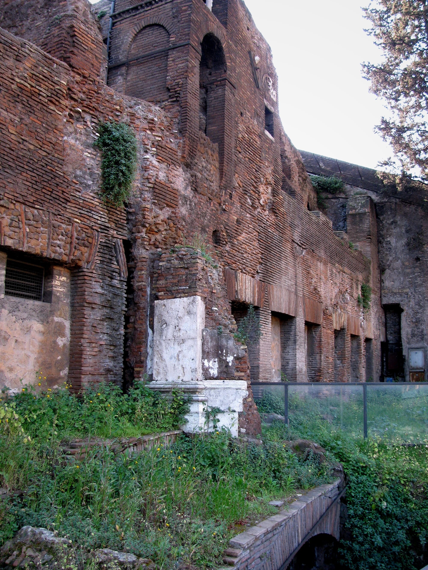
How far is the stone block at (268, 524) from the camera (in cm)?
492.2
